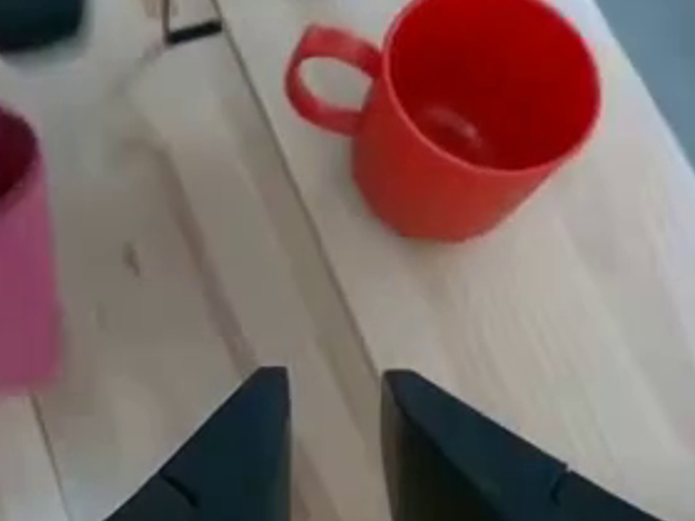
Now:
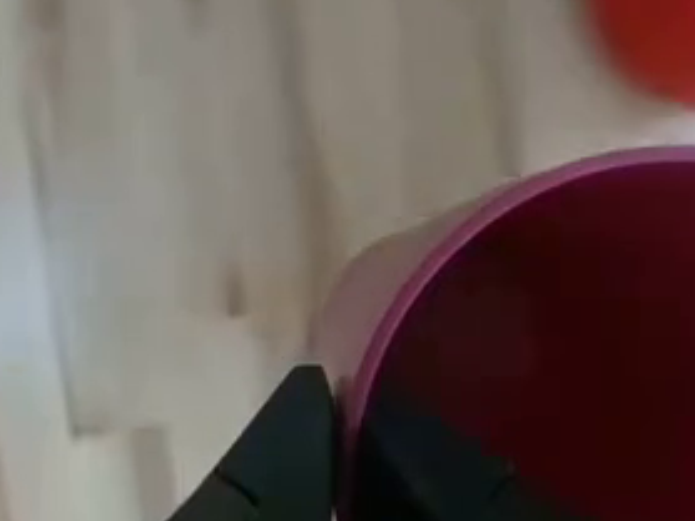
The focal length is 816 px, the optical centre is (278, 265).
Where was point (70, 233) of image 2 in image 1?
[73, 458]
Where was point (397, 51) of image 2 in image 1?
[289, 263]
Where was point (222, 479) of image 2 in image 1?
on the gripper
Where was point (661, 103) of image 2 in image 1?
[433, 244]
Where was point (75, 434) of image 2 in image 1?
out of view
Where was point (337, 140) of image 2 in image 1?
[260, 338]
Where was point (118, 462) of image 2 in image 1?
out of view
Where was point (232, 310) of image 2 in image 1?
hidden
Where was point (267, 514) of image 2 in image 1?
on the gripper
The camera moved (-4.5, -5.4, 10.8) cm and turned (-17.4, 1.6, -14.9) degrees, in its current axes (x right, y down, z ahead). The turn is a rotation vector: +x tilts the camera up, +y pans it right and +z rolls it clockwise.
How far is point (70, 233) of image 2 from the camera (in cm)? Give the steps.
Same point in image 1: (73, 458)
Lens distortion: small
Corrected for the turn = (73, 458) rotated by (17.4, -1.6, 14.9) degrees = (41, 148)
Shift in y = 148 − 233 = -85 px
Pixels from centre = 148 − 265 = -117 px
Depth = (focal length × move down − pixels from centre × move ahead) ÷ shift = (816 × (-5.4) − (-117) × 10.8) ÷ (-85) = (-4406.4 − (-1263.6)) ÷ (-85) = -3142.8 ÷ (-85) = 37.0 cm
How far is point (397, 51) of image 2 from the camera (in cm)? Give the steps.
Same point in image 1: (289, 263)
Lens distortion: small
Corrected for the turn = (289, 263) rotated by (17.4, -1.6, 14.9) degrees = (300, 10)
Shift in x = 300 − 397 = -97 px
Pixels from centre = 300 − 278 = 22 px
Depth = (focal length × move right − pixels from centre × move ahead) ÷ shift = (816 × (-4.5) − 22 × 10.8) ÷ (-97) = (-3672 − 237.6) ÷ (-97) = -3909.6 ÷ (-97) = 40.3 cm
